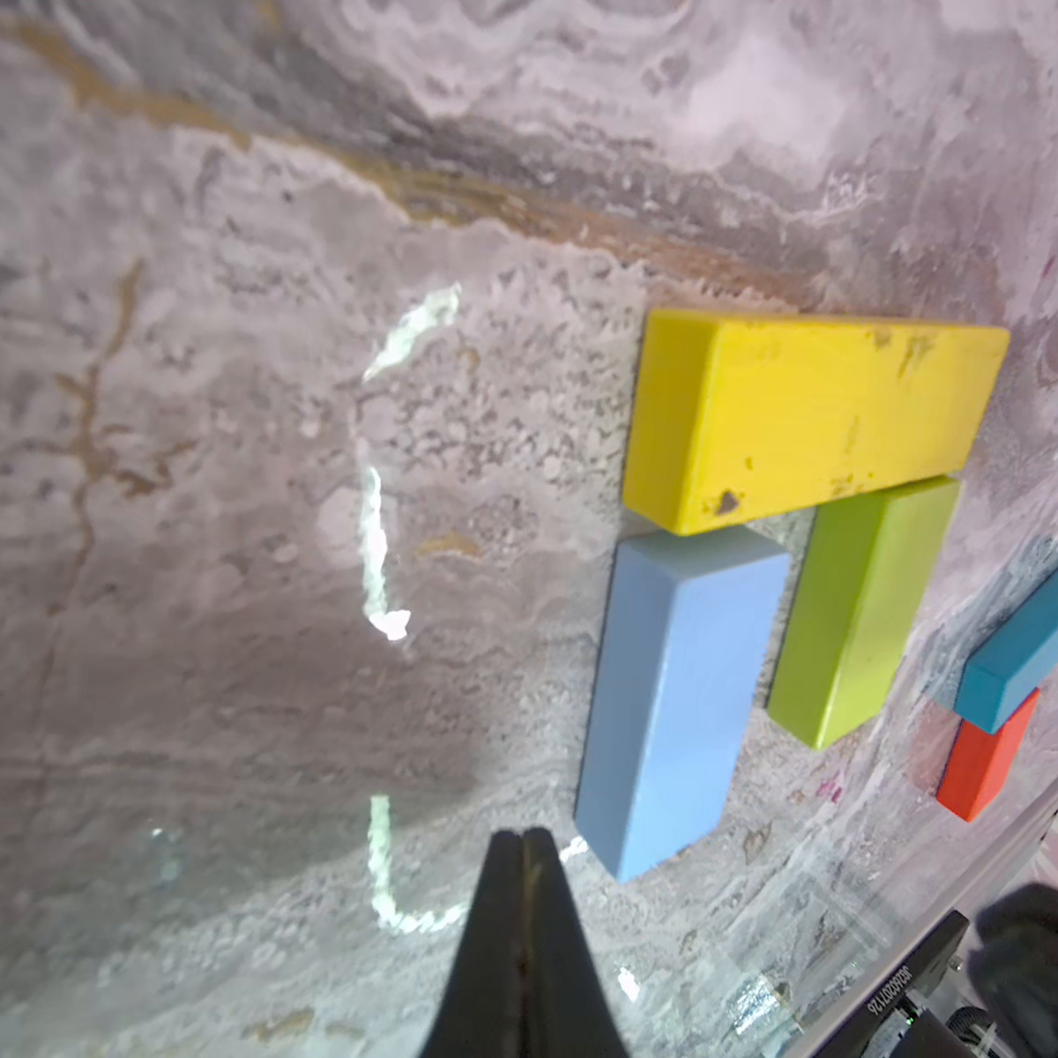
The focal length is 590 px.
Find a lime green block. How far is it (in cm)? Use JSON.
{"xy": [873, 553], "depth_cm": 12.3}
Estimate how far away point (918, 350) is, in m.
0.104
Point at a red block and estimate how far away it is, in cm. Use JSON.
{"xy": [984, 755], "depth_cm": 25.4}
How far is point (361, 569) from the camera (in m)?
0.076
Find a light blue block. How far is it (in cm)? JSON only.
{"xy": [696, 589], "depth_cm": 9.2}
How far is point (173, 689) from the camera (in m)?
0.069
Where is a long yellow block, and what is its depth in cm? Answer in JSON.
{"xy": [790, 413], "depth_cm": 9.0}
